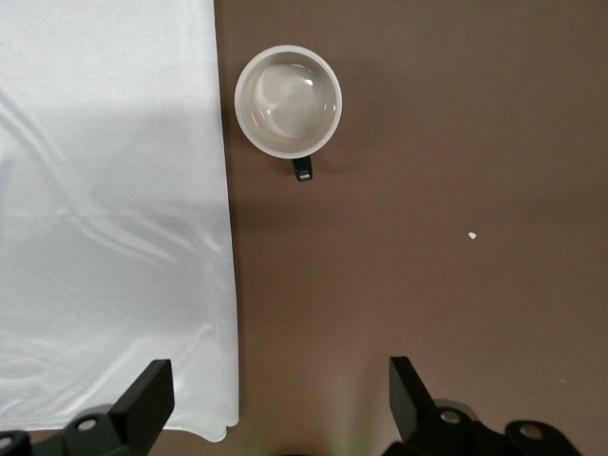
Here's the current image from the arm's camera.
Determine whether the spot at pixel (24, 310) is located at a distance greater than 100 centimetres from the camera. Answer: No
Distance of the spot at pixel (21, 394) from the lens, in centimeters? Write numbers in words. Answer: Fifty-seven centimetres
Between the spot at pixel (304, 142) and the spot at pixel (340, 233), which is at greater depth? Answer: The spot at pixel (340, 233)
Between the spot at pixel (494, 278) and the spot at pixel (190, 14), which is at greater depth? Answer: The spot at pixel (494, 278)
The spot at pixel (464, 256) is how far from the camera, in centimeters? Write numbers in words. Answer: Forty-seven centimetres
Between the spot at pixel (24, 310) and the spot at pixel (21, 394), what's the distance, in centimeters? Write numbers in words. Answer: Seventeen centimetres
